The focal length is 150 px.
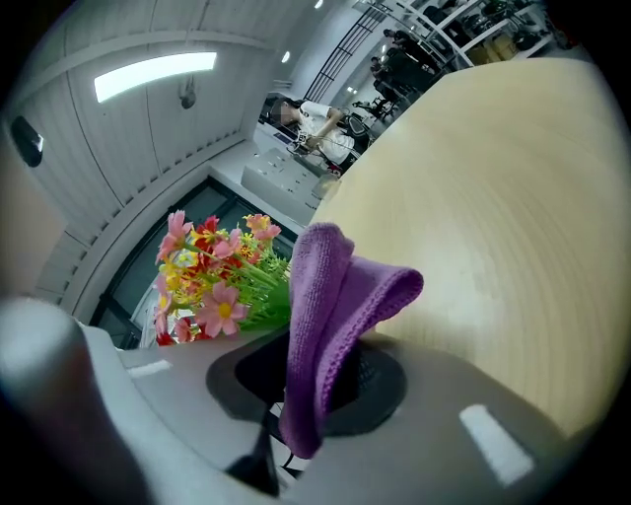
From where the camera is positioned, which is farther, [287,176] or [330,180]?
[287,176]

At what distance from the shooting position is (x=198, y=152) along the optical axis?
6.649 feet

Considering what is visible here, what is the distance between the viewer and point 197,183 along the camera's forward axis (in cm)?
225.1

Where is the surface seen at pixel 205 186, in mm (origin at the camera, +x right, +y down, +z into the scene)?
(-2110, -1281, 2437)

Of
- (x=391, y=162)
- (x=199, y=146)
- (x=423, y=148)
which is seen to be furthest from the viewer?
(x=199, y=146)

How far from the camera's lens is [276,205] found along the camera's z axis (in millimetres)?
2484

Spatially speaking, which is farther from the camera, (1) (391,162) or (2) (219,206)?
(2) (219,206)

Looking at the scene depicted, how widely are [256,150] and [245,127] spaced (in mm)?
613

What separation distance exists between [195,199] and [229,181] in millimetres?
748

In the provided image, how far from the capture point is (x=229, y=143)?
2.46m

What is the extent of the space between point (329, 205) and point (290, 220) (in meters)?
2.06

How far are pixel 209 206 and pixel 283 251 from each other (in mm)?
1660

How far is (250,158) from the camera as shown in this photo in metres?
2.66

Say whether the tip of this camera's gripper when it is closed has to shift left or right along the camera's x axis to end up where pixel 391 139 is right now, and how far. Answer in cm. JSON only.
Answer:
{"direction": "right", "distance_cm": 30.7}

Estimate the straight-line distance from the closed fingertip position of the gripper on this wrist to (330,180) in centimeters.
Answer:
79.1

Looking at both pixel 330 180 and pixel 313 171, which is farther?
pixel 313 171

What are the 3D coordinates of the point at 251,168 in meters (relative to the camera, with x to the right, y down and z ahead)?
(-0.928, -1.285, 2.022)

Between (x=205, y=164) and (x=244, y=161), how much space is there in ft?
2.45

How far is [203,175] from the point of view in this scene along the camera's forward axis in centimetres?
224.2

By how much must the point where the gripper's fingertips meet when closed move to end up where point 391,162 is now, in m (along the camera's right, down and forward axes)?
(0.229, -0.302, 0.242)

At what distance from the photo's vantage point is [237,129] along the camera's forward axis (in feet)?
8.31

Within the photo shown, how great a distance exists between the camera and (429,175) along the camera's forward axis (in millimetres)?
191

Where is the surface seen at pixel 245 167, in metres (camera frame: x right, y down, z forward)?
(-1.022, -1.303, 2.005)

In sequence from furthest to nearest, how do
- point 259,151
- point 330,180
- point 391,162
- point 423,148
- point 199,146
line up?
point 259,151, point 199,146, point 330,180, point 391,162, point 423,148

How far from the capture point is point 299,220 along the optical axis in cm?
258.2

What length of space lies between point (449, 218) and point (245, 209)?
3.01 metres
